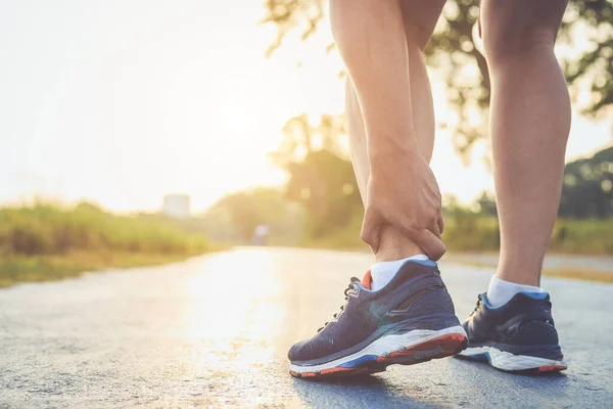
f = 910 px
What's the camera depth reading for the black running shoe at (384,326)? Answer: 124 centimetres
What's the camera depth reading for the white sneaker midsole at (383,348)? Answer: 122 centimetres
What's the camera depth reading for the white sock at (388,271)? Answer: 126 centimetres
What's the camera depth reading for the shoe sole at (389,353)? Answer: 120 centimetres
